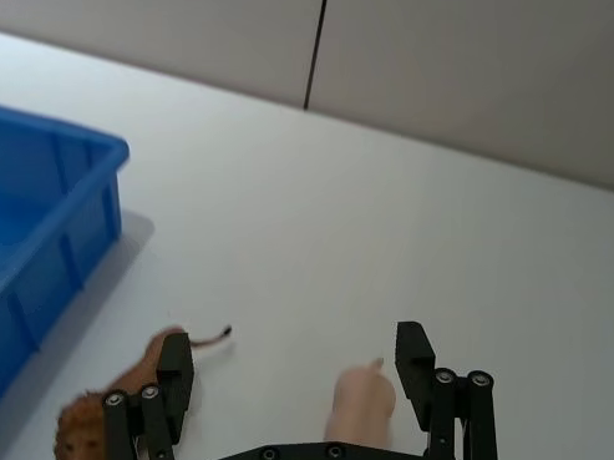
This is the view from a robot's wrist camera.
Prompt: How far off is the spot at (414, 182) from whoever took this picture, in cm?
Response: 45.5

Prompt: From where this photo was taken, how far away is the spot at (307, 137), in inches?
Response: 18.9

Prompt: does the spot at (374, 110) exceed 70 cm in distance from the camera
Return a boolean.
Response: False

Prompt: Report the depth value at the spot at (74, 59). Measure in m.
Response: 0.522

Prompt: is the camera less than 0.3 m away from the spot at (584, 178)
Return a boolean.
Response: False

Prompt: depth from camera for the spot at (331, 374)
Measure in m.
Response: 0.295

